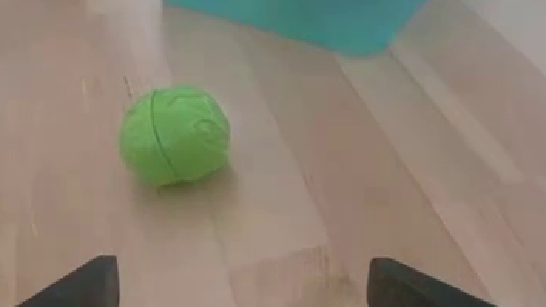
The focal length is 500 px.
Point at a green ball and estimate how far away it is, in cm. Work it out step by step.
Pixel: (175, 128)
Endpoints: (121, 143), (229, 127)
Size in pixels = sqrt((229 - 121)^2 + (143 - 127)^2) = 109 px
True size ≈ 5.2 cm
Depth = focal length * true size / size in pixels = 500 * 5.2 / 109 = 23.9 cm
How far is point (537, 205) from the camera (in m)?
0.22
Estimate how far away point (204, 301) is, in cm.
20.9
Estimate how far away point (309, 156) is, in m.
0.26
